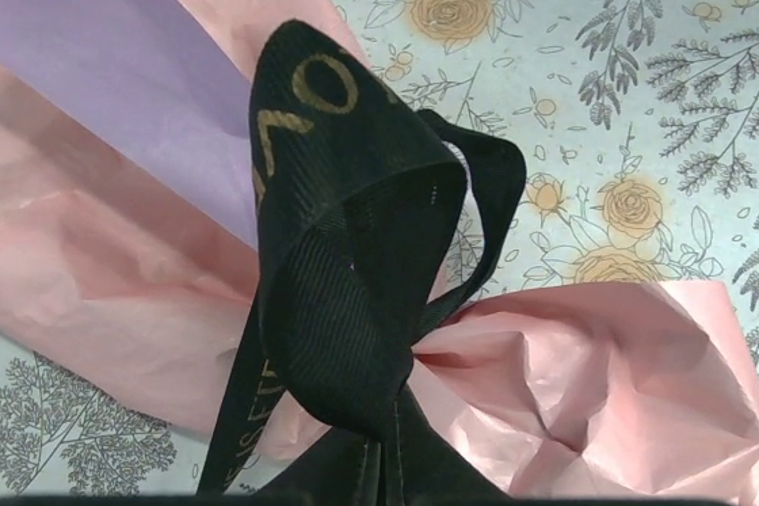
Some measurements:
Input: the depth at the pink paper located at [583, 383]? Round it. Don't use digits.
Output: Seventeen centimetres.
Input: Tell me which way, left or right, the TCP should go for the pink paper located at [583, 383].
Output: Right.
